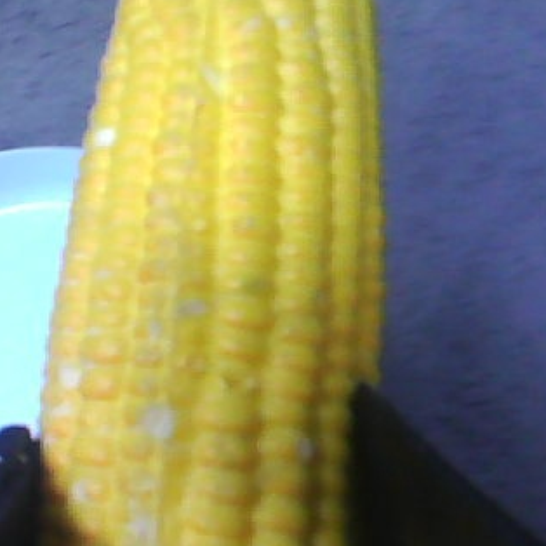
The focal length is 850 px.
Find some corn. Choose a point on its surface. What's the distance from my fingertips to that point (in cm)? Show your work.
Where the fingertips would meet: pixel (207, 486), depth ≈ 11.7 cm
Corn: pixel (216, 315), depth ≈ 9.9 cm
Forward = object depth − fingertip depth = 9.9 − 11.7 = -1.8 cm
Right of the fingertips ≈ 0.1 cm
Down from the fingertips ≈ -2.4 cm
Total distance = √(forward² + right² + down²) = √((-1.8)² + 0.1² + (-2.4)²) = 3.0 cm
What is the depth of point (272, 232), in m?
0.103
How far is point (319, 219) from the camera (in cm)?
10.6
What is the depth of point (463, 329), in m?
0.277
